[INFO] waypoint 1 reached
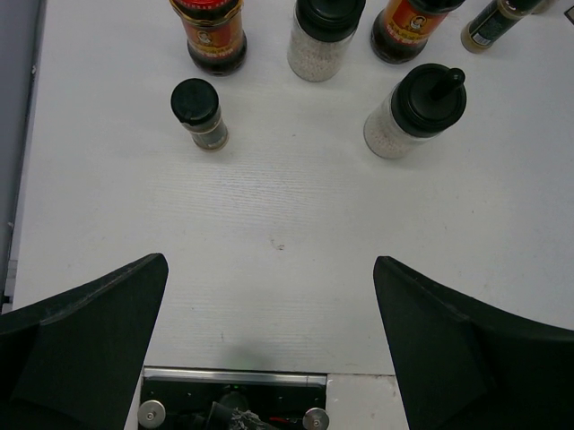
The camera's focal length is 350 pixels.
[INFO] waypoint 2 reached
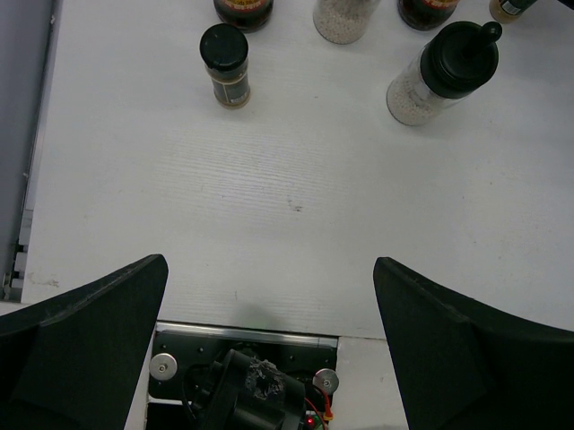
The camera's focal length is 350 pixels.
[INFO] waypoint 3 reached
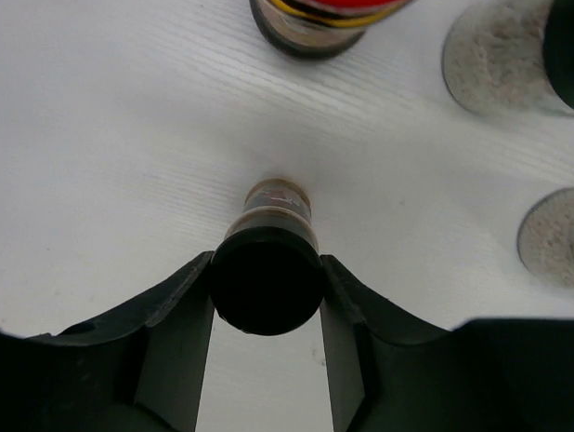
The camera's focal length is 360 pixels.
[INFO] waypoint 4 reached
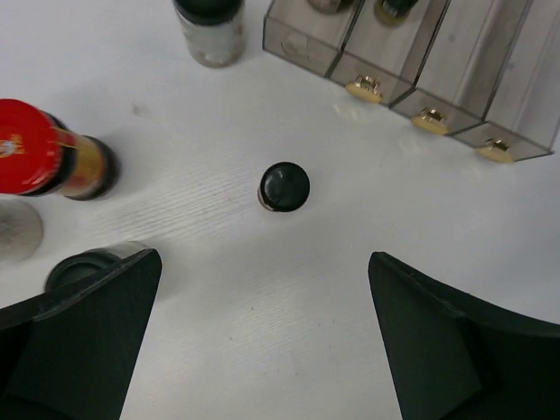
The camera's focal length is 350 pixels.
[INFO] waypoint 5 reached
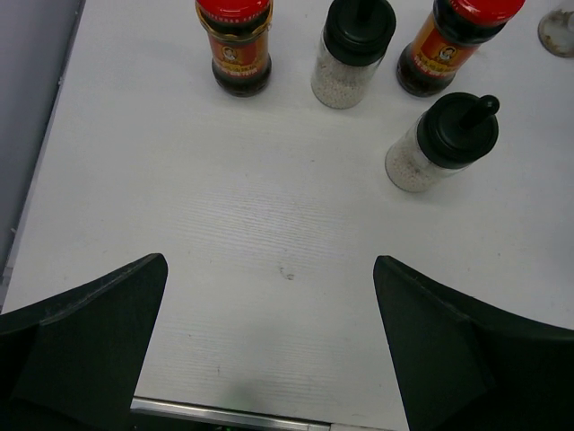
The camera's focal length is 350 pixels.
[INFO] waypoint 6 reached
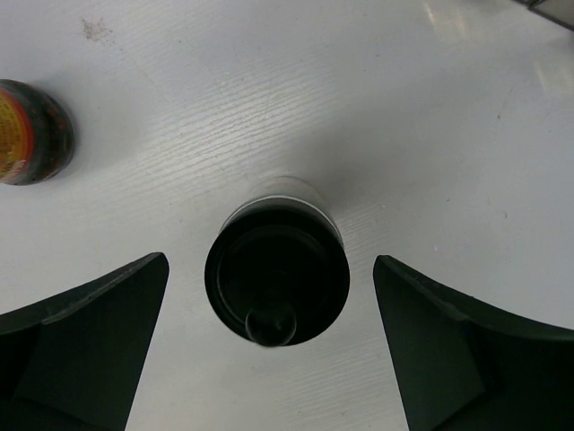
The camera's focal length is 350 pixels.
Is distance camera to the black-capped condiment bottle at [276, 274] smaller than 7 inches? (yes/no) yes
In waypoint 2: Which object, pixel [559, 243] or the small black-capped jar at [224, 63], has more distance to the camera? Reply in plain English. Comparing pixel [559, 243] with the small black-capped jar at [224, 63], the object at greater depth is pixel [559, 243].
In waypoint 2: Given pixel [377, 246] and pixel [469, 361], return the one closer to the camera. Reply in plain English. Comparing how far pixel [377, 246] and pixel [469, 361] are from the camera, the nearer is pixel [469, 361].
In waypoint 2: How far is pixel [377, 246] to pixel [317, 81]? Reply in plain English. Between pixel [377, 246] and pixel [317, 81], the distance is 8 inches.
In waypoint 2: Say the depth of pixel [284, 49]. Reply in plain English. In camera coordinates, pixel [284, 49] has a depth of 16 inches.
